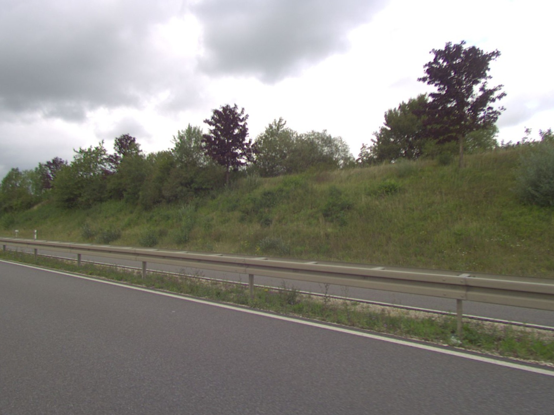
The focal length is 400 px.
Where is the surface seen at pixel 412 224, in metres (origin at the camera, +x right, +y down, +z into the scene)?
(7.03, 0.86, 21.07)

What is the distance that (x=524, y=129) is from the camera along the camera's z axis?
94.0ft

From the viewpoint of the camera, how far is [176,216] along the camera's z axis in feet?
114

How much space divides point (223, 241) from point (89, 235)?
1946 centimetres

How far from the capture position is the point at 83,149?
55.6 m

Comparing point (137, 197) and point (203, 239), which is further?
point (137, 197)

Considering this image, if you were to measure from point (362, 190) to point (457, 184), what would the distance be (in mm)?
5901

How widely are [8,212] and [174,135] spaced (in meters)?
48.4

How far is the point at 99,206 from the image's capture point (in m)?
50.4

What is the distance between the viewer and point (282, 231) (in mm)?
25875

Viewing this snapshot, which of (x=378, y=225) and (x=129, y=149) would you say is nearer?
(x=378, y=225)

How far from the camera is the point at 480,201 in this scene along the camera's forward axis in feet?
68.5

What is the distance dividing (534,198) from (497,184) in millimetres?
2715

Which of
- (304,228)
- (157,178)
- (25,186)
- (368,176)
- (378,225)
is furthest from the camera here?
(25,186)

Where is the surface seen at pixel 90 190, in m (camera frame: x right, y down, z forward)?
(-24.68, -2.13, 52.30)

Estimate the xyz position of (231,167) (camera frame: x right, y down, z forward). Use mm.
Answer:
(-4642, -3885, 40496)

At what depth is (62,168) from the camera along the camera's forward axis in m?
65.3

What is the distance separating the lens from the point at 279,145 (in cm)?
4144

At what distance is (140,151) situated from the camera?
45534 mm

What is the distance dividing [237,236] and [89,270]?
1561 cm

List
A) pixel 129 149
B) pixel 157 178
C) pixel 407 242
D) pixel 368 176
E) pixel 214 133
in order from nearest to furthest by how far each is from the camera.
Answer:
pixel 407 242 < pixel 368 176 < pixel 214 133 < pixel 157 178 < pixel 129 149

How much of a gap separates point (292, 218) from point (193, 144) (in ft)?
59.7
